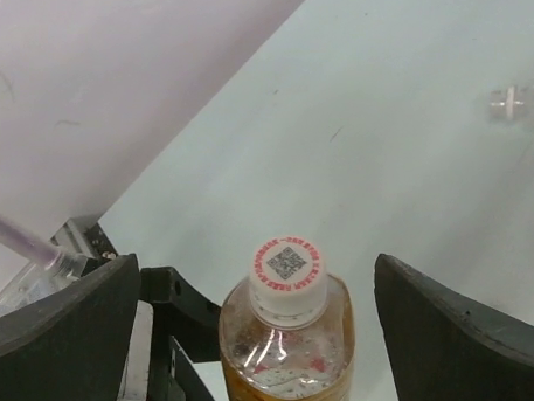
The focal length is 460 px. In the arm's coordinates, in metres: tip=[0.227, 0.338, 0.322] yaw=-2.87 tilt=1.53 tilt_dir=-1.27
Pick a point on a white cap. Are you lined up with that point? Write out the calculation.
White cap: pixel (289, 281)
Spot straight below the gripper: (301, 307)
Gap right in the image ≈ 0.000 m
Gap up in the image ≈ 0.007 m
Image right, in the arm's axes = (cos(yaw), sin(yaw)) = (cos(-2.87), sin(-2.87)) = (-0.963, -0.268)
Image up, in the arm's axes = (-sin(yaw), cos(yaw)) = (0.268, -0.963)
Move = gap right · image right + gap up · image up = 0.000 · (-0.963, -0.268) + 0.007 · (0.268, -0.963) = (0.002, -0.007) m
New position = tip + move = (0.227, 0.338) + (0.002, -0.007) = (0.229, 0.331) m
Distance to move = √(0.002² + (-0.007)²) = 0.007 m
Lined up (within 0.02 m)? 0.007 < 0.02, so yes
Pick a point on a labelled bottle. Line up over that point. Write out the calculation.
Labelled bottle: pixel (285, 319)
Spot straight below the gripper: (301, 307)
Gap right in the image ≈ -0.009 m
Gap up in the image ≈ 0.000 m
Image right, in the arm's axes = (cos(yaw), sin(yaw)) = (cos(-2.87), sin(-2.87)) = (-0.963, -0.268)
Image up, in the arm's axes = (-sin(yaw), cos(yaw)) = (0.268, -0.963)
Move = gap right · image right + gap up · image up = -0.009 · (-0.963, -0.268) + 0.000 · (0.268, -0.963) = (0.009, 0.002) m
New position = tip + move = (0.227, 0.338) + (0.009, 0.002) = (0.236, 0.340) m
Distance to move = √(0.009² + 0.002²) = 0.009 m
Lined up before moving (within 0.02 m)? 0.009 < 0.02, so yes
